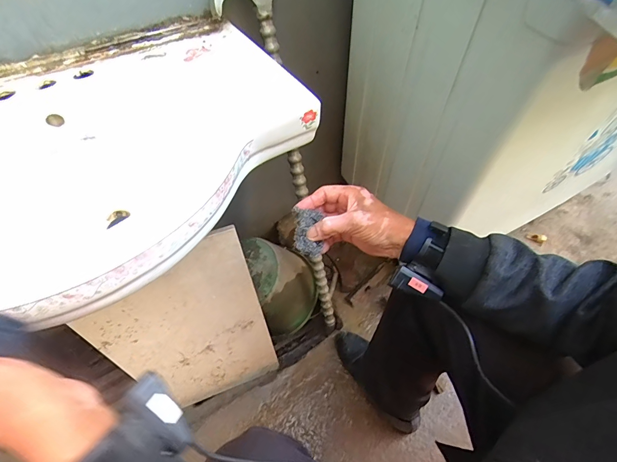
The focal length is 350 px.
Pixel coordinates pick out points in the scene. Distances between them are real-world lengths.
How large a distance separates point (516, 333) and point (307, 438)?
0.599 m

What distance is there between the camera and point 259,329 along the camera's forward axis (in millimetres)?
812

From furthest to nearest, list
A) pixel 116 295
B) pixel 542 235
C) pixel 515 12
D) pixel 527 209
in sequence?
pixel 542 235 > pixel 527 209 > pixel 515 12 > pixel 116 295

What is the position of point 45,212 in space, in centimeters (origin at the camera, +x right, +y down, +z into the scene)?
(-39.0, -2.8, 51.9)

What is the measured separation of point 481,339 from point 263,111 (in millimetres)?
441

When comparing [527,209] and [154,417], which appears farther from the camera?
[527,209]

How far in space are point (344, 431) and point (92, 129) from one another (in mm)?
833

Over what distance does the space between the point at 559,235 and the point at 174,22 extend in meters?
1.346

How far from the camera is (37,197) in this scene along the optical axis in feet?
1.675

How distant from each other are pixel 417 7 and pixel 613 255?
112.0 cm

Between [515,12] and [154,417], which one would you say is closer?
[154,417]

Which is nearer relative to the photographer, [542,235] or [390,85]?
[390,85]

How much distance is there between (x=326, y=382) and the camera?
3.025 feet

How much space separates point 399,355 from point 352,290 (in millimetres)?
445

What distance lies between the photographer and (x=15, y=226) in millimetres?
496

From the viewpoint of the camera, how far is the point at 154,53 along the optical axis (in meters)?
0.567

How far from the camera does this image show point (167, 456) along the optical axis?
292 mm

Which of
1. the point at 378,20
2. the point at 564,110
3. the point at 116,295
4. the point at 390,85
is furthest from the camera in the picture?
the point at 390,85

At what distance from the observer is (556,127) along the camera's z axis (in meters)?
0.587

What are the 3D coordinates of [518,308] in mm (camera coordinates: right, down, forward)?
(250, 93, 415)

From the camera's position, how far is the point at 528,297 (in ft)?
1.321

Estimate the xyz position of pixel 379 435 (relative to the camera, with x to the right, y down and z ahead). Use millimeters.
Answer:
(173, 501, 856)

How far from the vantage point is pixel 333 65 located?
0.846m
